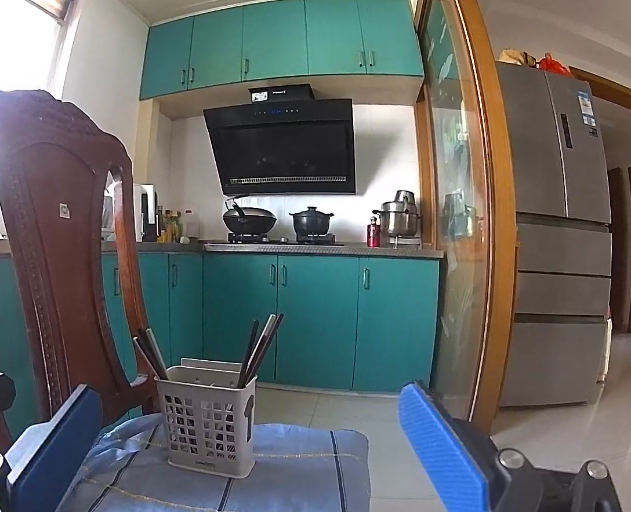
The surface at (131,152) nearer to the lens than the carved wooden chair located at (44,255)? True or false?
False.

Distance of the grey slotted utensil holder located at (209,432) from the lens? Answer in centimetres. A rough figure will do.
45

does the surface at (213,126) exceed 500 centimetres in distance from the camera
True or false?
False.

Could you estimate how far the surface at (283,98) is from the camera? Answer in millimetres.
2035

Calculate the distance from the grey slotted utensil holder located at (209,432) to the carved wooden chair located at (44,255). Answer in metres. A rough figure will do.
0.35

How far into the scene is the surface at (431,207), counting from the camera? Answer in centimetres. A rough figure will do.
215

